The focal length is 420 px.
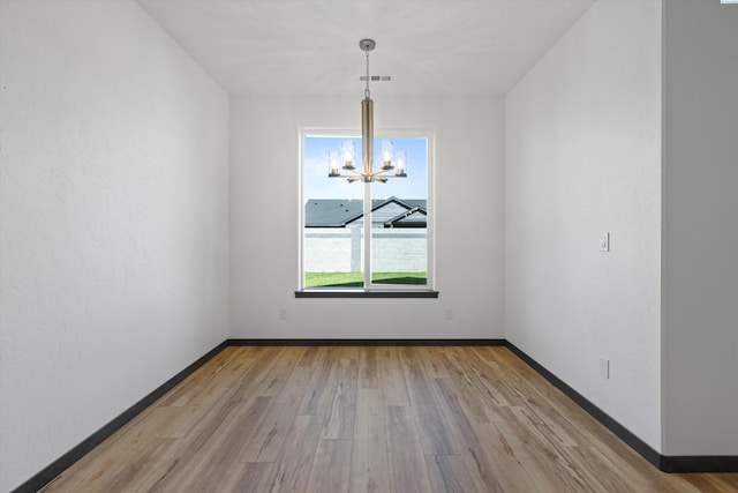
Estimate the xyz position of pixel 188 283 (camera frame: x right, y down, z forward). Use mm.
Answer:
(-1510, 309, 3500)

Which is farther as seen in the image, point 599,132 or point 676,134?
point 599,132

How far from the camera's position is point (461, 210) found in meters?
4.49

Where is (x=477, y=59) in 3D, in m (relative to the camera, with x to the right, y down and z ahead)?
(0.93, -1.60, 3.58)

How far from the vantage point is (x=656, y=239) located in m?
2.08

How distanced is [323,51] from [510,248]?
2617mm

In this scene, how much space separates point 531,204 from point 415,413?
215cm

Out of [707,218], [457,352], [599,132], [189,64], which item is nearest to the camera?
[707,218]

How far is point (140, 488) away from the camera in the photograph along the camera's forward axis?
189 cm

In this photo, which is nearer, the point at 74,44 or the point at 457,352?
the point at 74,44

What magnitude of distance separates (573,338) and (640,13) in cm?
205

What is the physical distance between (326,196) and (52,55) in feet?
9.62

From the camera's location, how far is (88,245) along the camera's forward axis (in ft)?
7.39

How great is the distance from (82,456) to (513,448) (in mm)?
2275

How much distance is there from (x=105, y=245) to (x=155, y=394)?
3.82 feet

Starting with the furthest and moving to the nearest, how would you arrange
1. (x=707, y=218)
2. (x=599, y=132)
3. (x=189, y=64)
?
(x=189, y=64)
(x=599, y=132)
(x=707, y=218)

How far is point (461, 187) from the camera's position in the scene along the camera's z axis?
4.49 metres

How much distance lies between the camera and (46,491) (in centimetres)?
188

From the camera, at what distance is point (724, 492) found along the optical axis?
188 centimetres

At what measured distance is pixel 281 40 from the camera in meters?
3.23

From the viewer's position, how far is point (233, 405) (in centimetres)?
285

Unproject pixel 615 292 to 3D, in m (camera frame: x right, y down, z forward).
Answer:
(1.45, 0.27, 2.47)

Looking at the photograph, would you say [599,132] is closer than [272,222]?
Yes
